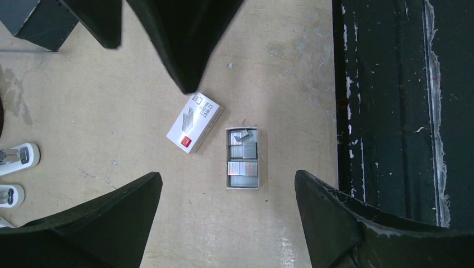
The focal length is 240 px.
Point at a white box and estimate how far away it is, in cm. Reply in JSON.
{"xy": [194, 123], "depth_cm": 22.5}
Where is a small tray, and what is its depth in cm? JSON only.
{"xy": [243, 187], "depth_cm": 21.2}
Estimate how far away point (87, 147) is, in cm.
27.7
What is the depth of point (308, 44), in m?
0.22
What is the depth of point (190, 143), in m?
0.23
